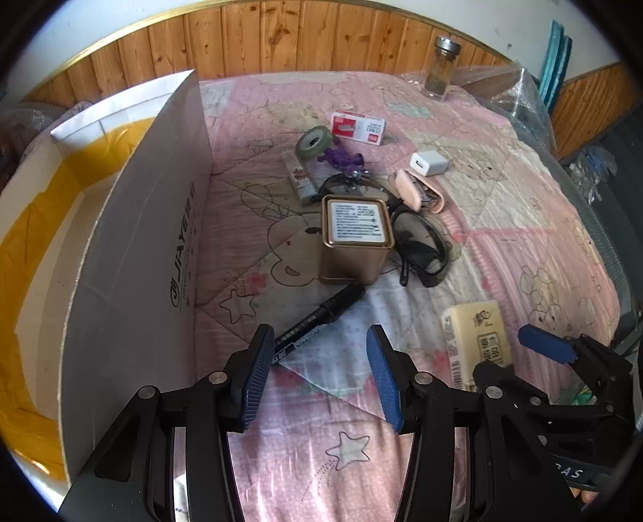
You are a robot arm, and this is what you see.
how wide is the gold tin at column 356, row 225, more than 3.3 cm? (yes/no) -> Yes.
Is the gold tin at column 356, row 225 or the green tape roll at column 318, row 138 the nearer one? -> It's the gold tin.
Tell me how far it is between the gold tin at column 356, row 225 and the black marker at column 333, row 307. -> Looks like 5.8 cm.
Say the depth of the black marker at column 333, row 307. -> About 17.0 cm.
